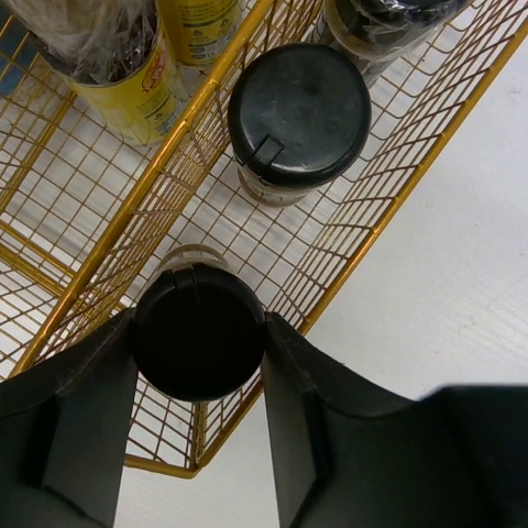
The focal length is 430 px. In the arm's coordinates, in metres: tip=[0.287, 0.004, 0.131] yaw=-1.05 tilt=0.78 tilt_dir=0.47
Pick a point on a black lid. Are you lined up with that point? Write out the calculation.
Black lid: pixel (198, 342)
Going straight down, the gripper lands at: (201, 319)
Offset right in the image ~ -0.002 m
Offset up in the image ~ -0.001 m
Image right, in the arm's axes = (cos(yaw), sin(yaw)) = (cos(-1.05), sin(-1.05)) = (0.498, -0.867)
Image up, in the arm's axes = (-sin(yaw), cos(yaw)) = (0.867, 0.498)
Move = offset right * image right + offset up * image up = -0.002 * (0.498, -0.867) + (-0.001) * (0.867, 0.498) = (-0.002, 0.001) m
Goal = tip + move = (0.287, 0.004) + (-0.002, 0.001) = (0.285, 0.005) m
Length of the move = sqrt((-0.002)**2 + 0.001**2) = 0.002 m
Lined up (within 0.02 m)? 0.002 < 0.02, so yes
